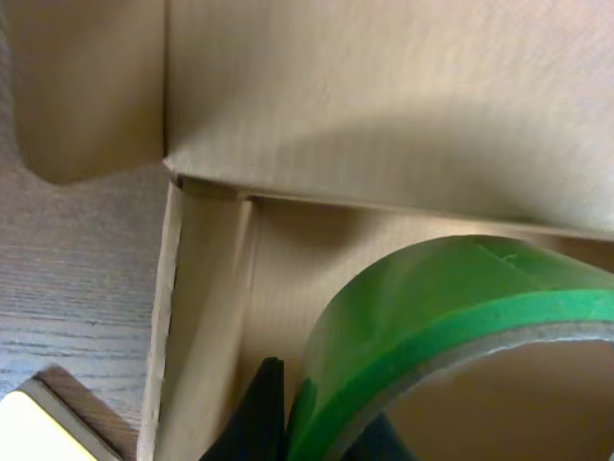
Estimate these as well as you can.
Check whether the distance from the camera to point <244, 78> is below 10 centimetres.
Yes.
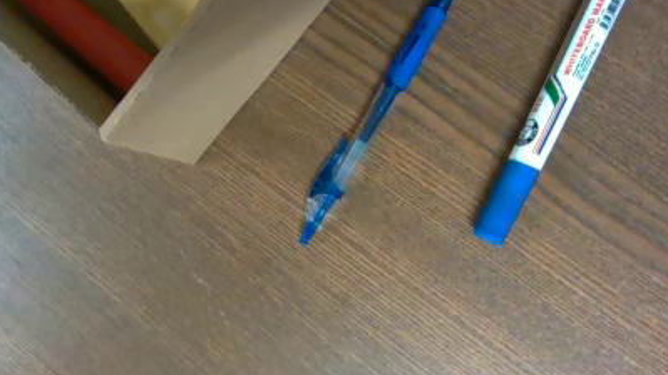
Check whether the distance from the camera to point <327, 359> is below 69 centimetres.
Yes.
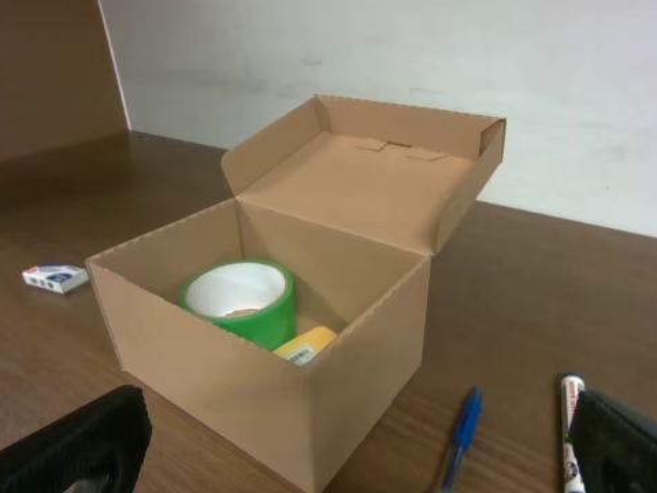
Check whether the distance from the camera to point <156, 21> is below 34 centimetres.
No.
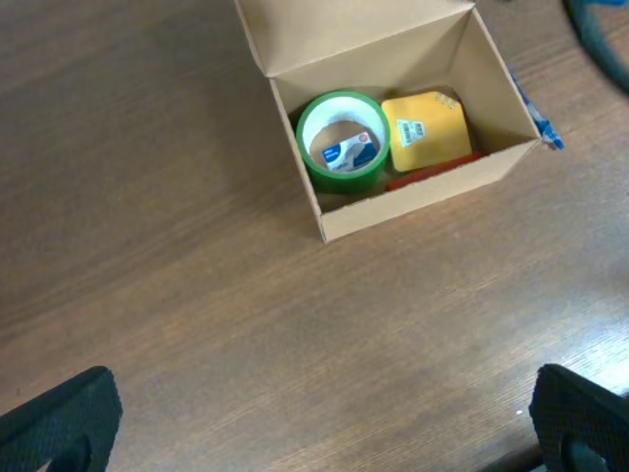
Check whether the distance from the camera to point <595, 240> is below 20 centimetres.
No.
